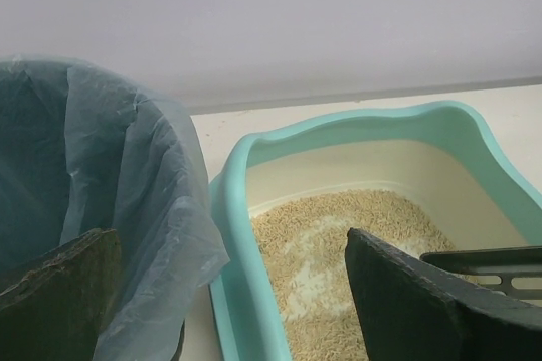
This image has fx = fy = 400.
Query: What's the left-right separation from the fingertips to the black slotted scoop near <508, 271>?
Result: Looks like 7.4 inches to the right.
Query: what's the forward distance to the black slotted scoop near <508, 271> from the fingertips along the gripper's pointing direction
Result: Around 1.8 inches to go.
